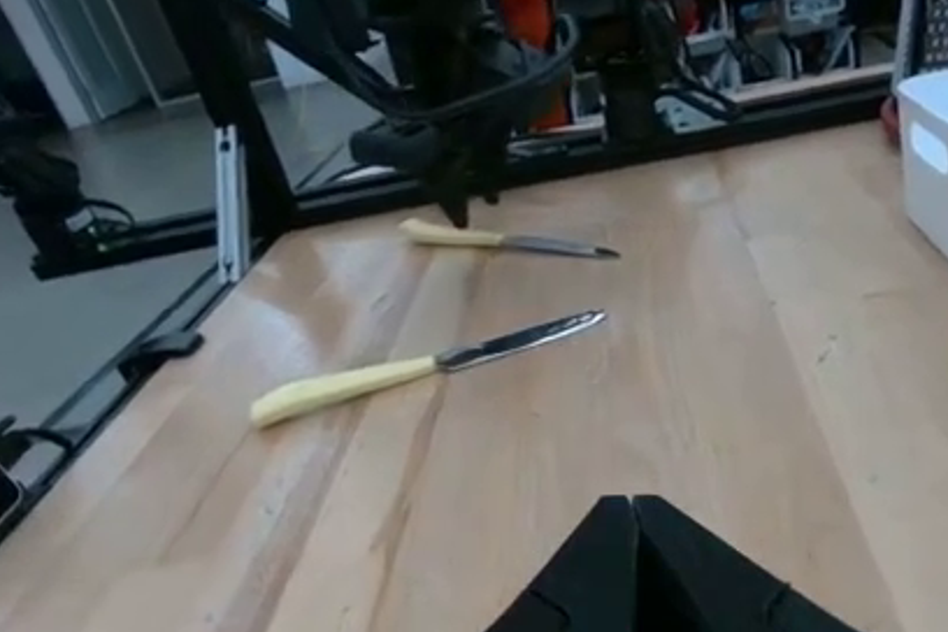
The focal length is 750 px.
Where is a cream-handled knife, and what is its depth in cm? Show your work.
Location: (310, 393)
Edge pixels: (251, 412), (597, 311)
Span in the image = sqrt((597 - 251)**2 + (412 - 311)**2) = 360 px
Actual span ~ 21.4 cm
Distance from the camera = focal length * actual span / span in the image = 750 * 21.4 / 360 = 44.6 cm
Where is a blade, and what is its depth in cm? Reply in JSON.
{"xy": [528, 338], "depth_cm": 45.6}
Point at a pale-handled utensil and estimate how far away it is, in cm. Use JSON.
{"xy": [428, 233], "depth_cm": 63.2}
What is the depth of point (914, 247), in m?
0.453
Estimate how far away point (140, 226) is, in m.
0.791
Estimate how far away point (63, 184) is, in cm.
74.9
